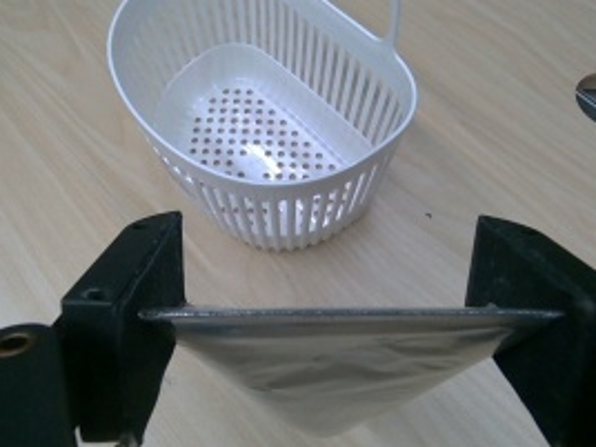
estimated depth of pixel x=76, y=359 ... 69 millimetres.
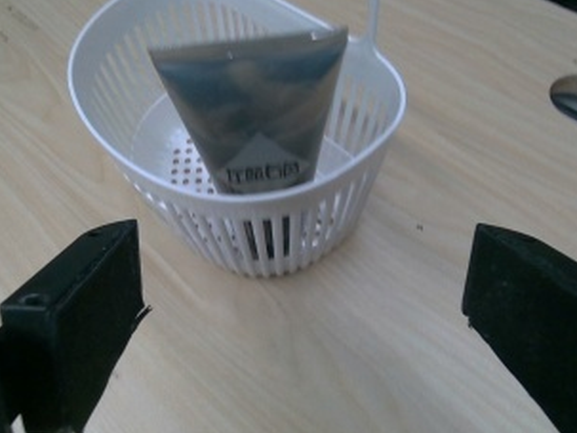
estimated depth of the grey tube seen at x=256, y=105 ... 139 millimetres.
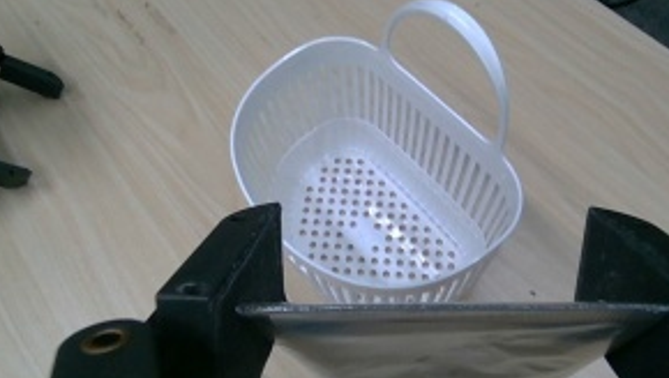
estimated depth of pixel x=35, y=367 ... 324 millimetres.
